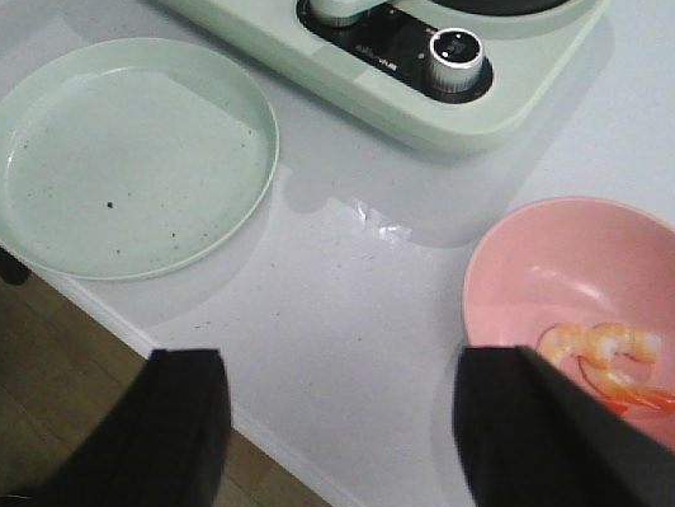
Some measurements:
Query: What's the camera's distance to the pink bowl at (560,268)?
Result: Roughly 355 mm from the viewpoint.
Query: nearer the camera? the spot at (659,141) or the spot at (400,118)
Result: The spot at (400,118) is nearer the lens.
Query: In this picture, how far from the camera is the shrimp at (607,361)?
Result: 329 mm or so.
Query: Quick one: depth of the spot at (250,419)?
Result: 331 mm from the camera.
